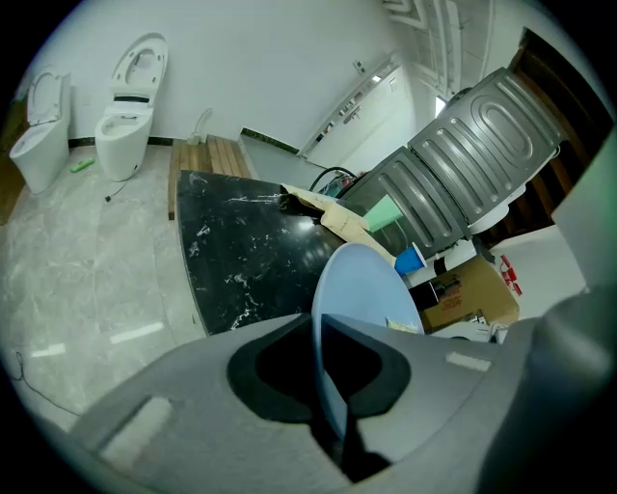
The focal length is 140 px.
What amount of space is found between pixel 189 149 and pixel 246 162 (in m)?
0.529

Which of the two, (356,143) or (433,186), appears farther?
(356,143)

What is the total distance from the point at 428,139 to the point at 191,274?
2.821 ft

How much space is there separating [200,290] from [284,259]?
76mm

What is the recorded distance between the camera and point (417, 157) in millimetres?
519

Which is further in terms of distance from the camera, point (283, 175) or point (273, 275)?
point (283, 175)

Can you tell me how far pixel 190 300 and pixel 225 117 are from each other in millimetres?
1782

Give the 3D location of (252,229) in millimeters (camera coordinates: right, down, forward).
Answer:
(-54, -13, 128)

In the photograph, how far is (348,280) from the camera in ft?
0.495

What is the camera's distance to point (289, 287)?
12.2 cm

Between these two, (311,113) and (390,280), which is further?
(311,113)

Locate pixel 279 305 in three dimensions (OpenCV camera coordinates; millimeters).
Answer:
(-25, 48, 107)

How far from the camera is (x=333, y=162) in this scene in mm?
2304

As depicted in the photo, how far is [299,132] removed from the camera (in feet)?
5.424

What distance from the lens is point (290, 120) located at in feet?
4.759

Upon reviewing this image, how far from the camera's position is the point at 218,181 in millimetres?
128

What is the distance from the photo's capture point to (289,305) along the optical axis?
0.113m

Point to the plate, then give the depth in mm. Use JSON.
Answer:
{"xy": [367, 289], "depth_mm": 167}
